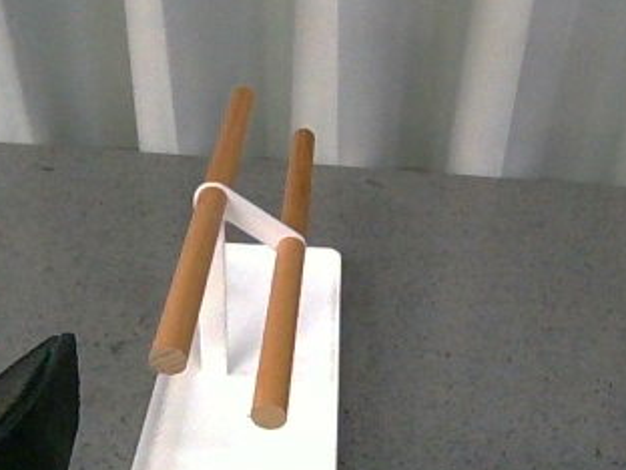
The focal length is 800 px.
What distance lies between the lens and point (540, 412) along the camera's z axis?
1.571ft

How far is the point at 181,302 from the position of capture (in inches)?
12.95

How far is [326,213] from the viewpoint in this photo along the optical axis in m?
0.658

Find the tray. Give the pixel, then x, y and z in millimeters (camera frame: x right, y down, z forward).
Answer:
[239,468], at (-39, 124, 434)

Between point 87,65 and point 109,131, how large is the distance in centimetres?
6.6

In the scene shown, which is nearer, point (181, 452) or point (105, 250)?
point (181, 452)

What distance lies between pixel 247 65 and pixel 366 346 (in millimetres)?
293

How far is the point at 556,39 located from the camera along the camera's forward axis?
0.640m

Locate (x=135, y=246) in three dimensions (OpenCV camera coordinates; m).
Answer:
(-0.134, 0.008, 0.607)

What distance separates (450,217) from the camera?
660mm

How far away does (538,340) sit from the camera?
53.3cm

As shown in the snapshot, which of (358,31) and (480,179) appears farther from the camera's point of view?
(480,179)

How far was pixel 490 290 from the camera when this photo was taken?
0.578 metres

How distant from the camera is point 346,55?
2.110ft

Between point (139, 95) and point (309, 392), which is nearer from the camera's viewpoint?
point (309, 392)

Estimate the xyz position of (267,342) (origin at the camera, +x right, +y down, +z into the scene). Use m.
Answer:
(-0.020, 0.047, 0.355)

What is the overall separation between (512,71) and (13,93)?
42.9cm

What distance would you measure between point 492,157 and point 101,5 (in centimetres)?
36.0
